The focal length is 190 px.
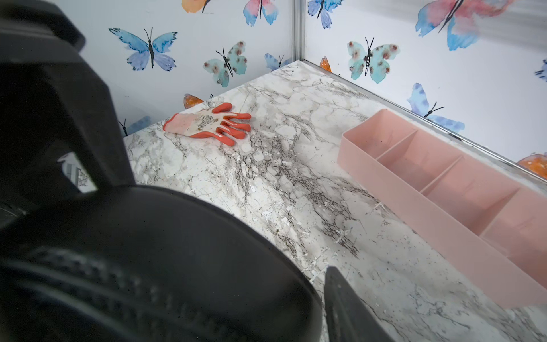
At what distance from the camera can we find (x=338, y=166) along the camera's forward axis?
0.389 meters

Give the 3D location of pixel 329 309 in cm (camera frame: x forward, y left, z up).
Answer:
(8.6, -2.5, -5.9)

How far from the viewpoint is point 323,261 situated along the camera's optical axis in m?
0.285

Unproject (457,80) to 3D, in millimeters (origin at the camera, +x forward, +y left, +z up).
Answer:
(391, -375, 170)

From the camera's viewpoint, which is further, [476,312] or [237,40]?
[237,40]

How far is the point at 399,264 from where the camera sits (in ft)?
0.896

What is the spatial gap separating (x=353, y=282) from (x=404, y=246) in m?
0.096

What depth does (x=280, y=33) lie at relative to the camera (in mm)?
650

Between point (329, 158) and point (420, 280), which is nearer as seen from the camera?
point (420, 280)

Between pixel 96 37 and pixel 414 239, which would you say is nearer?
pixel 414 239

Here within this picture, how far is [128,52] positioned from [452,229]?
71.1 cm

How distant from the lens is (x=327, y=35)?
59.3 centimetres

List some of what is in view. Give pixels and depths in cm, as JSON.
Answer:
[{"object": "storage roll", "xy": [400, 195], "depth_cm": 28.8}, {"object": "glove", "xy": [206, 123], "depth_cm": 47.8}]

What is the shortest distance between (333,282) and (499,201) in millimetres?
363

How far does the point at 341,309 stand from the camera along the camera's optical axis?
2.84 inches

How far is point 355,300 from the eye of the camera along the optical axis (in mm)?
73

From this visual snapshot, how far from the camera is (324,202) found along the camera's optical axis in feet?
1.125

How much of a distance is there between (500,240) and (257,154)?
41.4 cm
